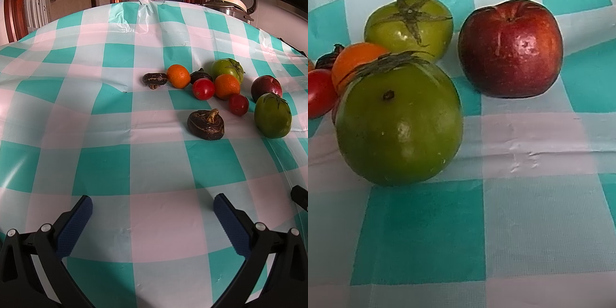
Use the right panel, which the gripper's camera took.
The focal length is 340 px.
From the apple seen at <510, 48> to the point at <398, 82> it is 8.5cm.
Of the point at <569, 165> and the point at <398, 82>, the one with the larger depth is the point at <569, 165>.
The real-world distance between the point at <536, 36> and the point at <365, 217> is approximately 13.7cm.
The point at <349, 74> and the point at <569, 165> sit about 14.7cm from each other.
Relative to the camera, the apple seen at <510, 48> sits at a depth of 19.5cm.
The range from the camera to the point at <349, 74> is 21.4cm.
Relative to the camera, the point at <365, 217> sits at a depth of 15.8cm.
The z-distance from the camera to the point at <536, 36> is 19.3cm.
